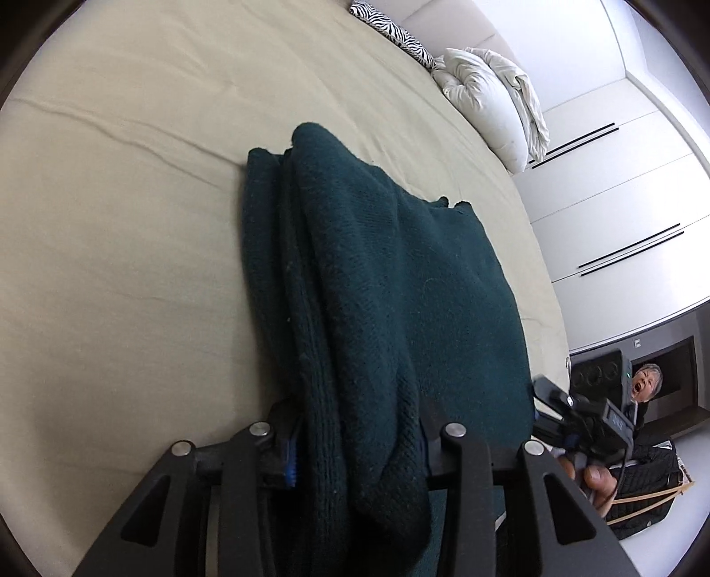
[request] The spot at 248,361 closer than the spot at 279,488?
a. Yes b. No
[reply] b
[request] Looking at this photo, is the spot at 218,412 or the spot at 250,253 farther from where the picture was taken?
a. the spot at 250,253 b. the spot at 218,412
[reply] a
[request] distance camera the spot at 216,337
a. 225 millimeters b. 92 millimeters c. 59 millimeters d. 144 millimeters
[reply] b
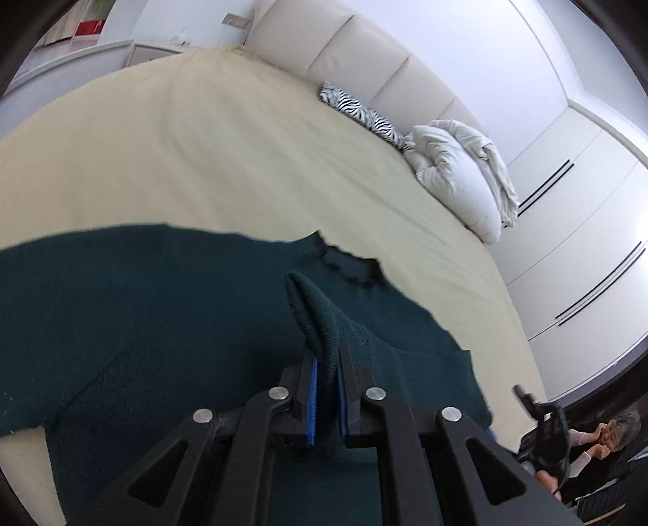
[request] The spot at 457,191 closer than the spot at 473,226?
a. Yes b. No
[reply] a
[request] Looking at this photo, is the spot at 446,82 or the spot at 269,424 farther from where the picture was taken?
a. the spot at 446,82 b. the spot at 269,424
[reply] a
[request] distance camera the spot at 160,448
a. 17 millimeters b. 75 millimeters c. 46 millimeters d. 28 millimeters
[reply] c
